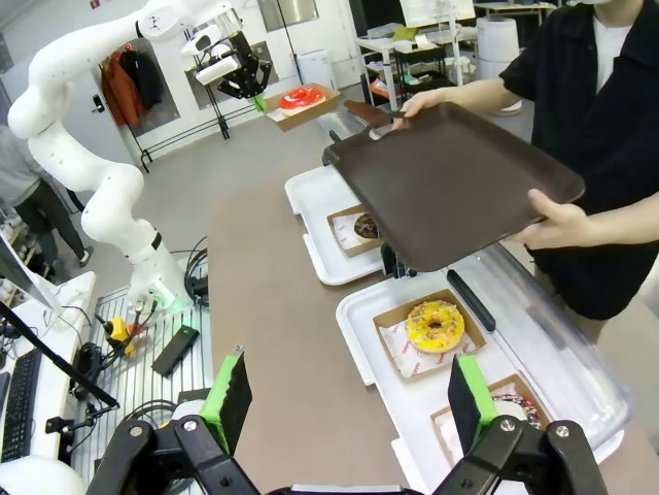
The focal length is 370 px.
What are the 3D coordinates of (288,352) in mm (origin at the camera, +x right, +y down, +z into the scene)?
(-74, 168, 643)

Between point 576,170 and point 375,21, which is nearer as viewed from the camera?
point 576,170

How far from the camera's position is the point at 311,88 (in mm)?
721

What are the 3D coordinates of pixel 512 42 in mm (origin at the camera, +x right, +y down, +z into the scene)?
(1567, -1844, 2594)

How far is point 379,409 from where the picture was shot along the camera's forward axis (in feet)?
1.723

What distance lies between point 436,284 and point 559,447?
1.927ft

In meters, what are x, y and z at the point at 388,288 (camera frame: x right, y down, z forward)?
(0.104, 0.056, 0.666)

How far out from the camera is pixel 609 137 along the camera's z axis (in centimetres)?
39.5

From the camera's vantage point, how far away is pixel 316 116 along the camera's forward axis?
70.2 centimetres

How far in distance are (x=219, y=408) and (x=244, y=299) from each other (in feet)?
2.227

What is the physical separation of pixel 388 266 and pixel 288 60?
3.937 metres

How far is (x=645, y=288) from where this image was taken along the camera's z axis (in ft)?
4.651

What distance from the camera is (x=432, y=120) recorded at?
659 mm

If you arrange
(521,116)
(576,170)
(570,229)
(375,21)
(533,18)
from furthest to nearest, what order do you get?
(533,18) > (375,21) > (521,116) > (576,170) > (570,229)

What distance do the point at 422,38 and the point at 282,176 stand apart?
8.010 ft

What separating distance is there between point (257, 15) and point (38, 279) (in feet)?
12.036

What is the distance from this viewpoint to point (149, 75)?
11.408 feet

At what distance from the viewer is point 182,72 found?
3.605 m

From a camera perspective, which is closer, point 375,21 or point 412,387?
point 412,387

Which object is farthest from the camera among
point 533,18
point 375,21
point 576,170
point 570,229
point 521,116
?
point 533,18

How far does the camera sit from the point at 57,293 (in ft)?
3.521

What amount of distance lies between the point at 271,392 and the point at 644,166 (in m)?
0.660
